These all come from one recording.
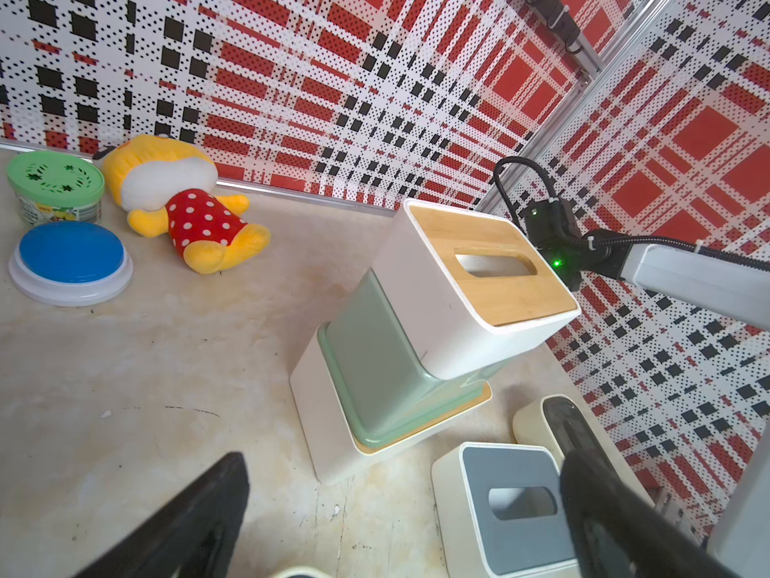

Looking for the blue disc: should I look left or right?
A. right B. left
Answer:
B
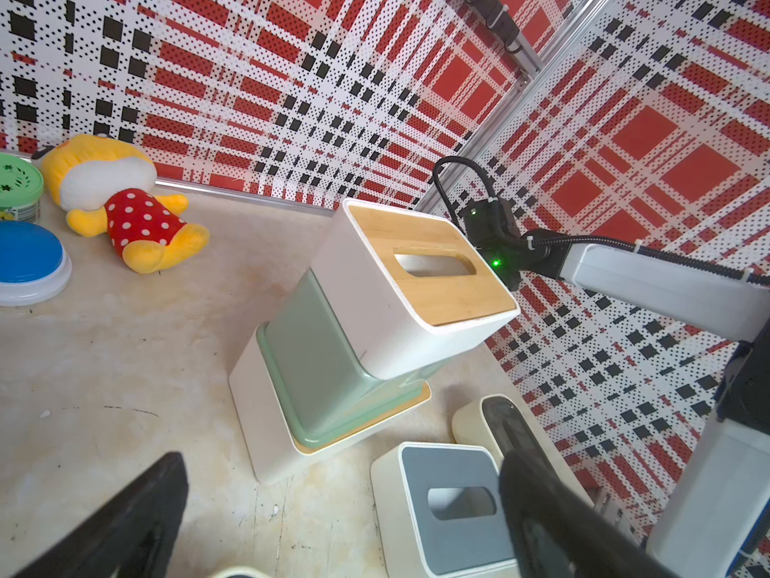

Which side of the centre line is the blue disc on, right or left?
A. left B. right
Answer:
A
